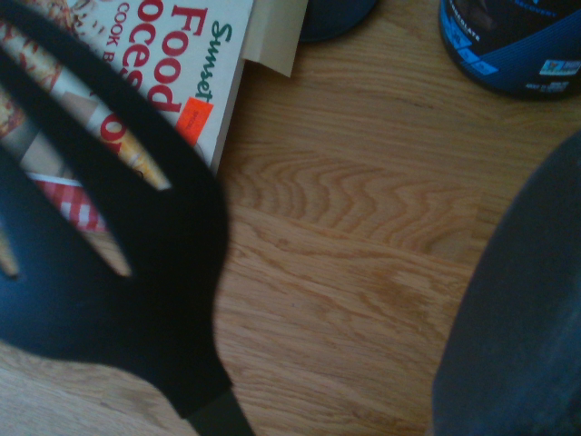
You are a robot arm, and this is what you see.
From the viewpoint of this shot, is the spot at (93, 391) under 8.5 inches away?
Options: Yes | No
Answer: No
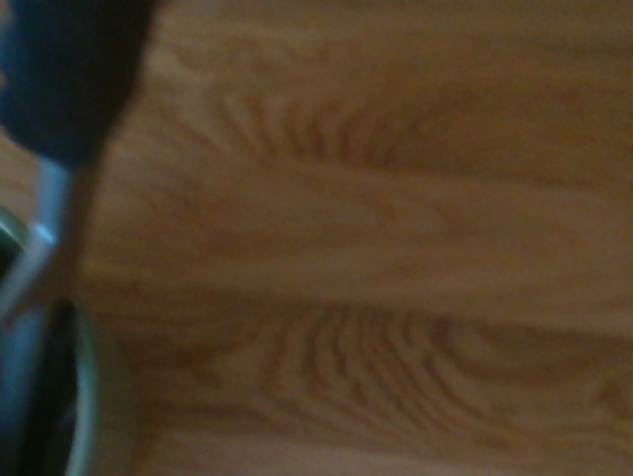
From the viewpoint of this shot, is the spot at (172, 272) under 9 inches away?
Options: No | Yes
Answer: No
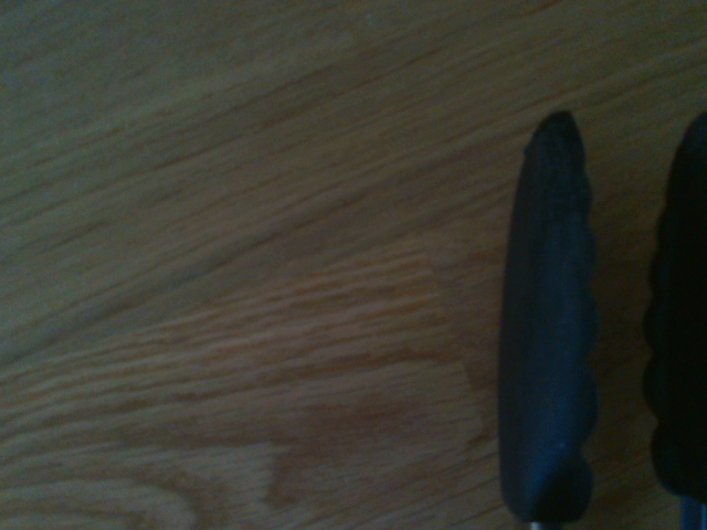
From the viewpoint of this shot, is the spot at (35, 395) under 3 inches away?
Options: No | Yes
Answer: No
